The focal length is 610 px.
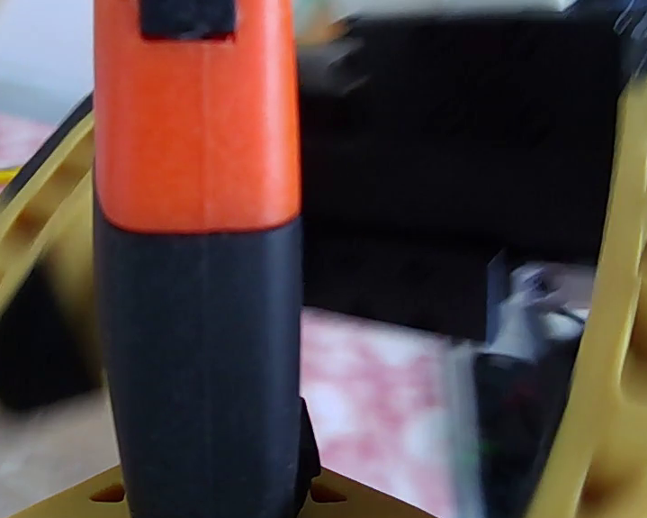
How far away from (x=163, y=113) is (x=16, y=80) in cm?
62.9

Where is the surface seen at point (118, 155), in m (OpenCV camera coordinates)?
(-0.015, -0.008, 0.043)

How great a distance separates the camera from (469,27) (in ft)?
0.303

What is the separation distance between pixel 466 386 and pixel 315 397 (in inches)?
6.10

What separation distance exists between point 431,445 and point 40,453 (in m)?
0.352

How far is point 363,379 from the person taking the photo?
514mm

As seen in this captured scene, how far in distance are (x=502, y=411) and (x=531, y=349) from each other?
9.9 centimetres

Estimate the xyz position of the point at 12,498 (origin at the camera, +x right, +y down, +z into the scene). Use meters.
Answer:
(-0.119, 0.101, 0.206)

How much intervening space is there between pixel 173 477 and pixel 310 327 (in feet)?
1.576

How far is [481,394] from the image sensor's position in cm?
54.4

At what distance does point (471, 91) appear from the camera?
0.312 feet

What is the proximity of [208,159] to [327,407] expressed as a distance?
45.8 centimetres

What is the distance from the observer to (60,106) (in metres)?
0.593

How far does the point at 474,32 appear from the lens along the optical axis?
9.2cm

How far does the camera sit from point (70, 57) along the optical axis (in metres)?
0.548

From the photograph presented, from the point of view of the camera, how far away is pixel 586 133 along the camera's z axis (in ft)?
0.278

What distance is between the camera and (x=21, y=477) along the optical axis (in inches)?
8.42

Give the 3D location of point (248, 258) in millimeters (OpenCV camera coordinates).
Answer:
(-6, 0, 46)
